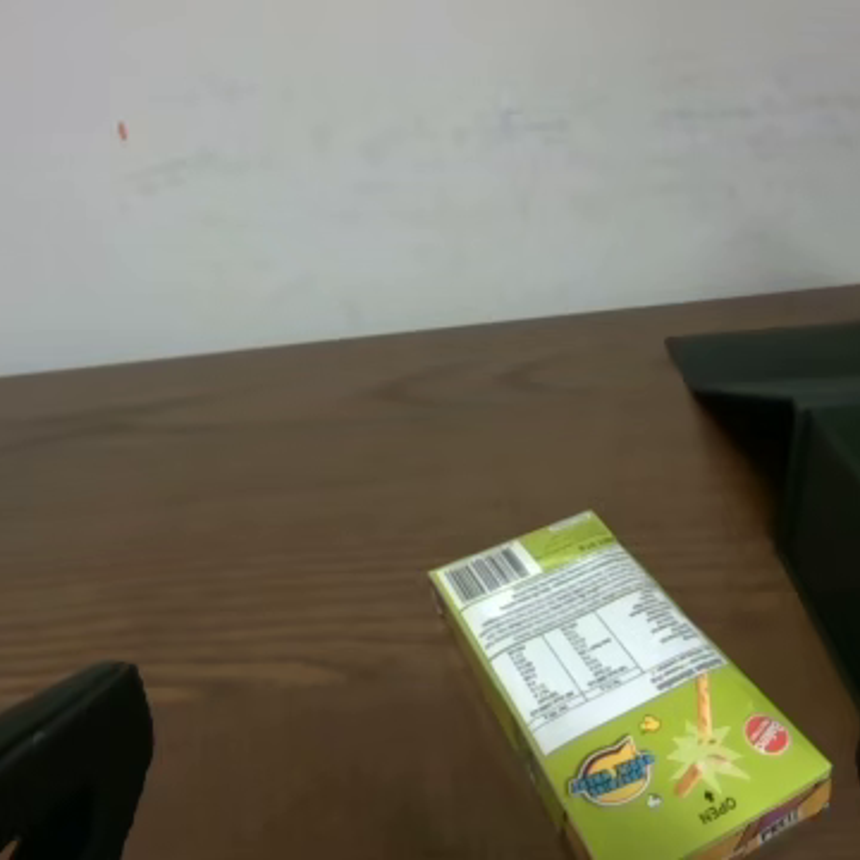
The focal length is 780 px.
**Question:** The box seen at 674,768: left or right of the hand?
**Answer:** right

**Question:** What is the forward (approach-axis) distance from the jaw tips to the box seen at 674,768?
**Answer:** roughly 10.0cm

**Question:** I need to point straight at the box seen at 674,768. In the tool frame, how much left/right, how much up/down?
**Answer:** right by 5.5cm, then down by 12.8cm

